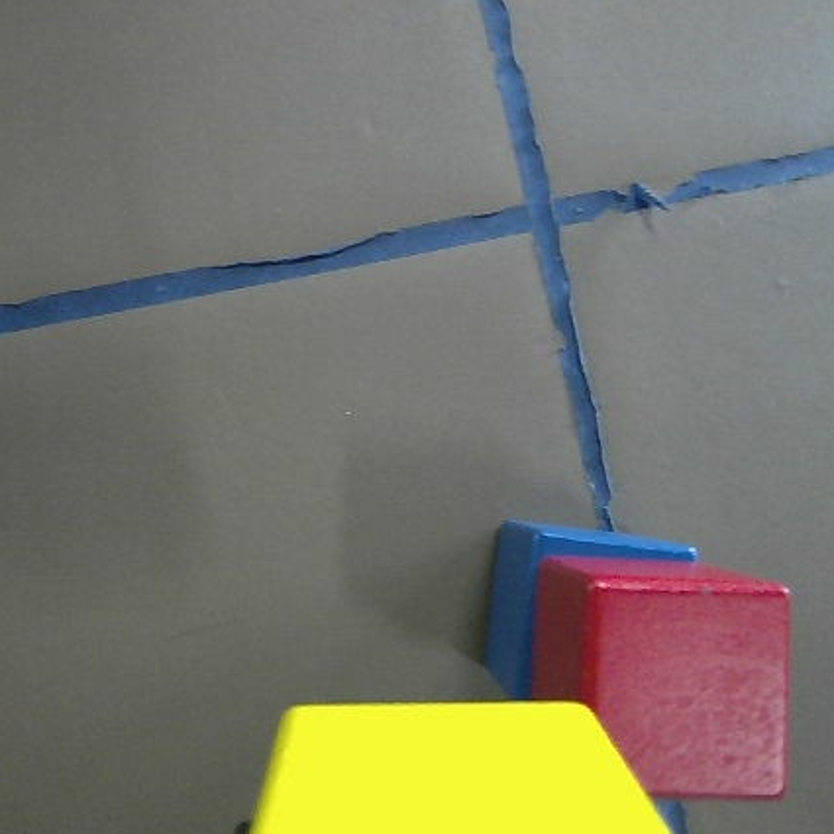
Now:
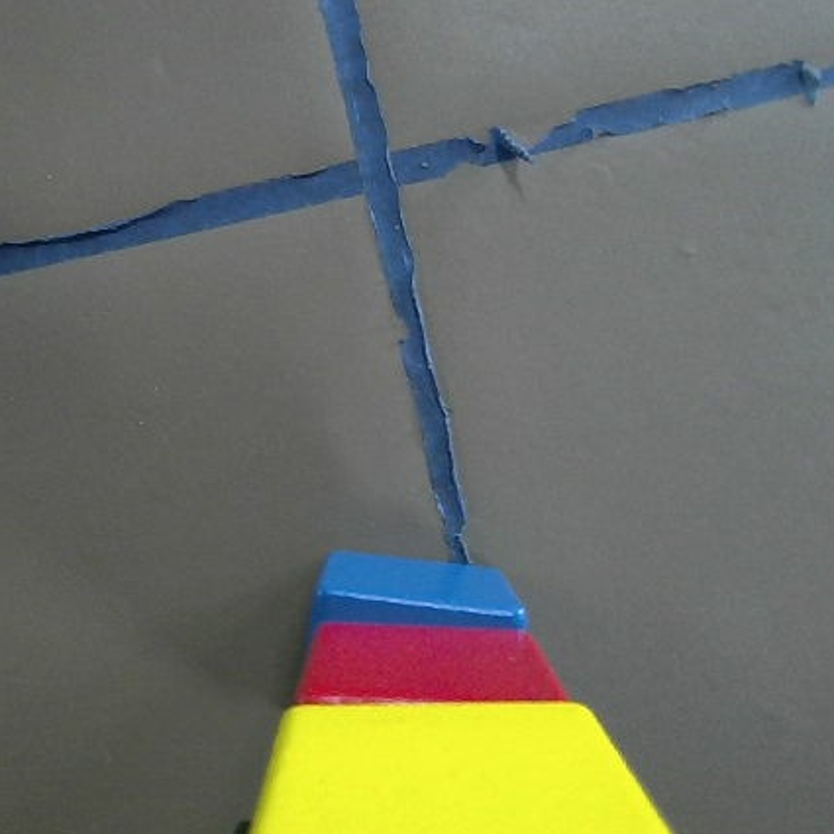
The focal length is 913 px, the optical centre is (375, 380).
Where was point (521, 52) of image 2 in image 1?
[652, 125]
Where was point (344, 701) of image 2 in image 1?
[631, 588]
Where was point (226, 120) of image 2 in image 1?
[421, 169]
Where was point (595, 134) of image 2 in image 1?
[711, 191]
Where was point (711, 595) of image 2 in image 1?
[805, 558]
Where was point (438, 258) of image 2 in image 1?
[590, 284]
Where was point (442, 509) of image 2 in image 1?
[593, 486]
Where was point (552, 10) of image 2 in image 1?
[676, 94]
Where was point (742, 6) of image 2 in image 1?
[820, 97]
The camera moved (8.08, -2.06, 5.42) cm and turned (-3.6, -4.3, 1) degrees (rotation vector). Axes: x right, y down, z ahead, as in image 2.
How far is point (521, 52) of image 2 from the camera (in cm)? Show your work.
In image 1: (652, 125)
Lens distortion: small
With the camera's turn undone = (652, 125) rotated by (3.6, 4.3, -1) degrees = (730, 49)
Parallax in x = 730 - 521 = 209 px
Pixels from centre = 730 - 375 = 355 px
Depth = (focal length * move right - pixels from centre * move ahead) / parallax = (913 * 8.08 - 355 * 5.42) / 209 = (7377.04 - 1924.1) / 209 = 5452.94 / 209 = 26.1 cm
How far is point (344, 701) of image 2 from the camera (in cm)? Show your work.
In image 1: (631, 588)
Lens distortion: small
With the camera's turn undone = (631, 588) rotated by (3.6, 4.3, -1) degrees = (706, 528)
Parallax in x = 706 - 344 = 362 px
Pixels from centre = 706 - 375 = 331 px
Depth = (focal length * move right - pixels from centre * move ahead) / parallax = (913 * 8.08 - 331 * 5.42) / 362 = (7377.04 - 1794.02) / 362 = 5583.02 / 362 = 15.4 cm
